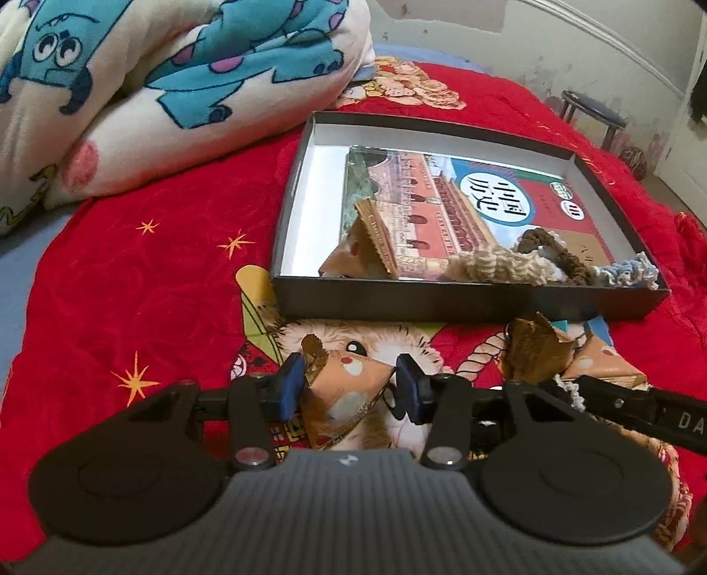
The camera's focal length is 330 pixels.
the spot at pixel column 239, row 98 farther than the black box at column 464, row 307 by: 84 mm
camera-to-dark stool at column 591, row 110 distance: 853 mm
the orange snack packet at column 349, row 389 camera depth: 137 mm
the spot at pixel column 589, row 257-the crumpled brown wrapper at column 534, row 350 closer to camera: the crumpled brown wrapper at column 534, row 350
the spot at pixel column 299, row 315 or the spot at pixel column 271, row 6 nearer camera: the spot at pixel column 299, row 315
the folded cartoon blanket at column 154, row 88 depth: 254 mm
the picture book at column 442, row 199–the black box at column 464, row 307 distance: 124 mm
